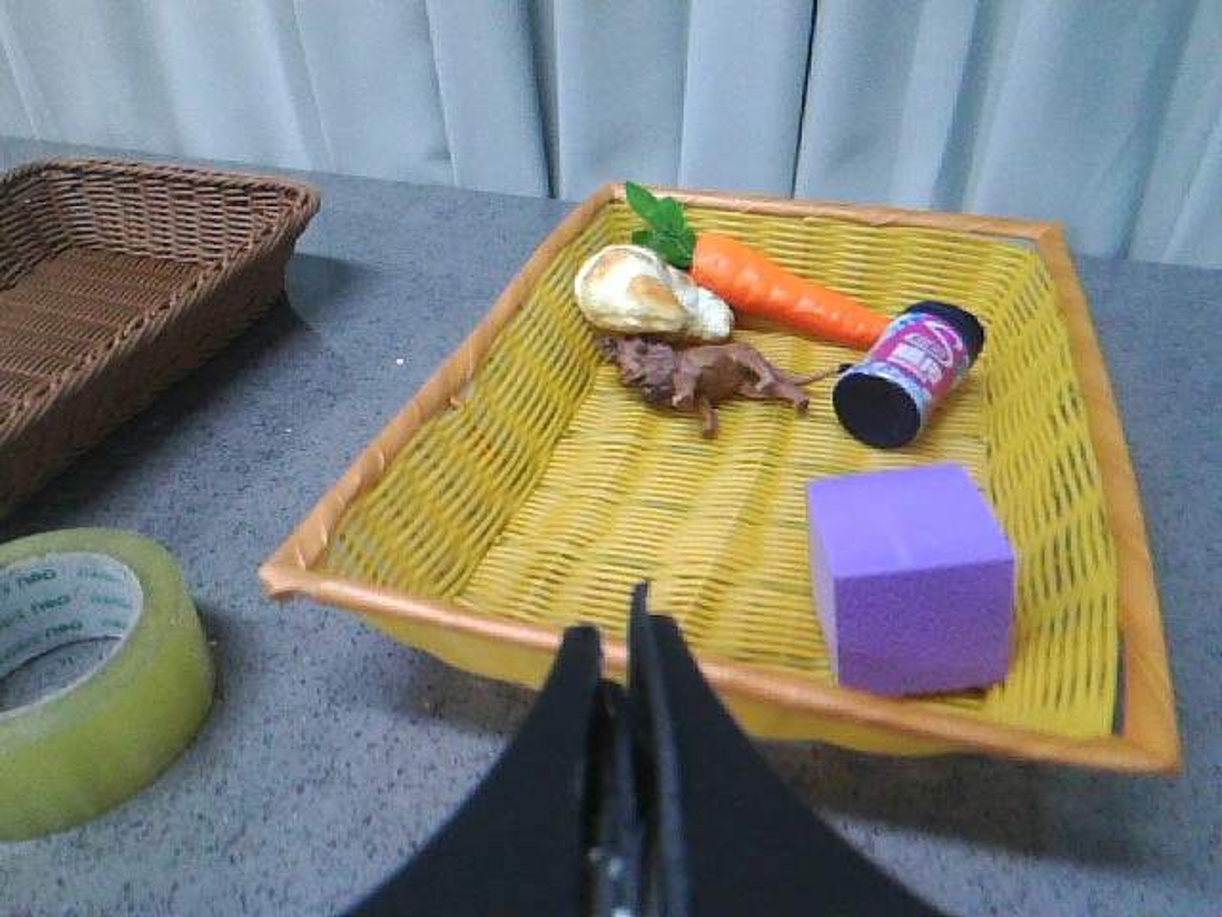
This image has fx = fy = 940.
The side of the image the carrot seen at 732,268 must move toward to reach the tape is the left.
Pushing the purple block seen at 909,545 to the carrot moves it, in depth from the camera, farther
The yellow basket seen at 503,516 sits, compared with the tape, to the right in the photo.
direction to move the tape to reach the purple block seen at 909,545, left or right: right
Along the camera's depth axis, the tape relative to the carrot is closer.
